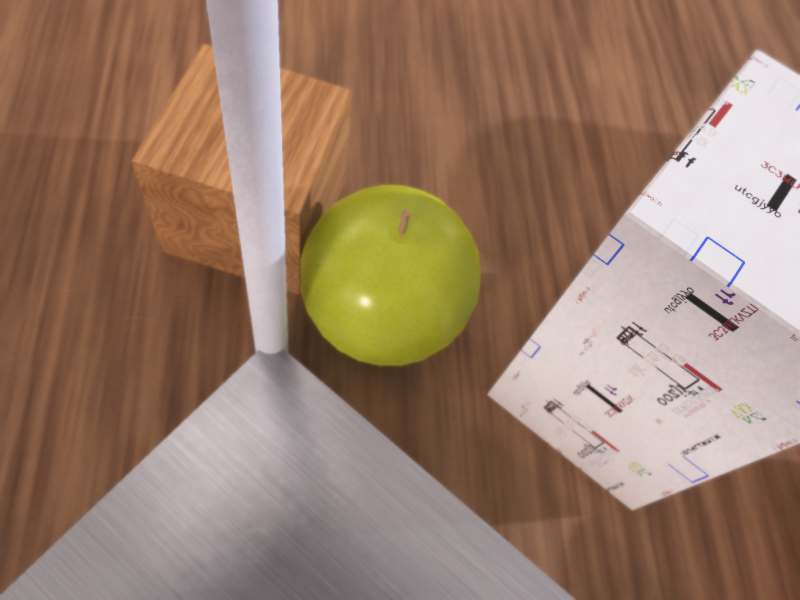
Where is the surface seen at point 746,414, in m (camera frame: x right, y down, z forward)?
(0.085, 0.028, 0.166)

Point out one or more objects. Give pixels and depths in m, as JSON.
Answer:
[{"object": "cube", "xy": [201, 174], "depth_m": 0.215}]

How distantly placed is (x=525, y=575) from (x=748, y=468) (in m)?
0.10

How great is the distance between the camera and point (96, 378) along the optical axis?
238 mm

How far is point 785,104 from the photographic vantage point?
169 mm

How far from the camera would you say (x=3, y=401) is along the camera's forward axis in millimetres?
230

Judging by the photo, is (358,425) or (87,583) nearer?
(87,583)

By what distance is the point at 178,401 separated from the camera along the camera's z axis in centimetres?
23.8

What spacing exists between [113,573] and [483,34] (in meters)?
0.29

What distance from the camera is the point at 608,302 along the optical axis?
6.75 inches

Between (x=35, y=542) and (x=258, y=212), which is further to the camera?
(x=35, y=542)

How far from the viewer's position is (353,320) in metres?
0.21

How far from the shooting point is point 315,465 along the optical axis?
21.9cm

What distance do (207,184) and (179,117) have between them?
0.094 ft

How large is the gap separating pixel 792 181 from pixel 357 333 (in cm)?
12.6

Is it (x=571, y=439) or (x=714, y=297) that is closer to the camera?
(x=714, y=297)

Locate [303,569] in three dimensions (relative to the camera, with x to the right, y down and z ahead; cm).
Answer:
(-2.9, 8.1, 20.5)

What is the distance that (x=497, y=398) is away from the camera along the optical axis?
0.822 feet
